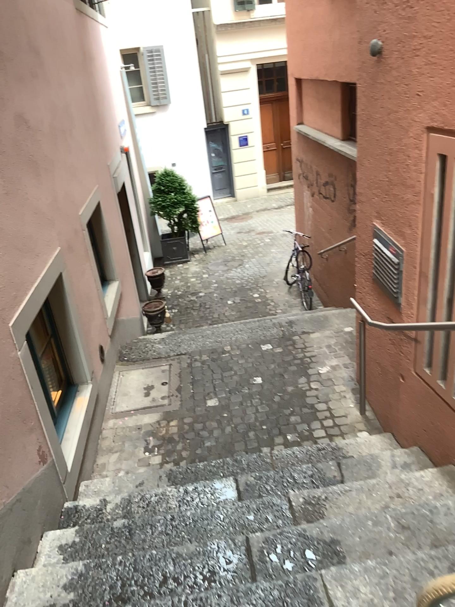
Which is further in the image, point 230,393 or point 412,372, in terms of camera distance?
point 230,393

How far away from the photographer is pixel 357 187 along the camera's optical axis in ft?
11.3

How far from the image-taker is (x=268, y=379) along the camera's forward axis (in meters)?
4.43

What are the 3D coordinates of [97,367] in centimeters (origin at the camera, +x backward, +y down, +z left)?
(-436, 61, 111)

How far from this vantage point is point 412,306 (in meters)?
2.74

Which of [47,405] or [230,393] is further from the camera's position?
[230,393]

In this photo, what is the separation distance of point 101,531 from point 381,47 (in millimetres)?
2854

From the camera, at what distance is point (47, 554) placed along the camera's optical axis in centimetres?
229

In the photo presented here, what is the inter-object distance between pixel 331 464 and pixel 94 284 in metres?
2.75

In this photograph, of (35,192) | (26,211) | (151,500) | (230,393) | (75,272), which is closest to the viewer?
(151,500)

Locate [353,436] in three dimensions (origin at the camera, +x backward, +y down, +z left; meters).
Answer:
(-3.41, 0.94, -0.85)

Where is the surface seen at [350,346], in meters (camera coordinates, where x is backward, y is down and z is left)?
(-4.65, 0.45, -1.14)

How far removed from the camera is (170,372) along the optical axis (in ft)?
15.7

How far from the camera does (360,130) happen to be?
10.6ft

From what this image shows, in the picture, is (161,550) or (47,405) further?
(47,405)

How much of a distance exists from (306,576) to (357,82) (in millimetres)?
2787

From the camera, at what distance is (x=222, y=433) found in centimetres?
373

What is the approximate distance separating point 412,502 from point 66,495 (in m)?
1.94

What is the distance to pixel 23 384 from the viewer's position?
100 inches

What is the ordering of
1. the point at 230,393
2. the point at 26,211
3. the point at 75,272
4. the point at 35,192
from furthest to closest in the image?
the point at 230,393
the point at 75,272
the point at 35,192
the point at 26,211

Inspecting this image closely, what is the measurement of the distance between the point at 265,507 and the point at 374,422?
1.42m

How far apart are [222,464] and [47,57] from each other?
343 cm

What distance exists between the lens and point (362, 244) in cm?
331
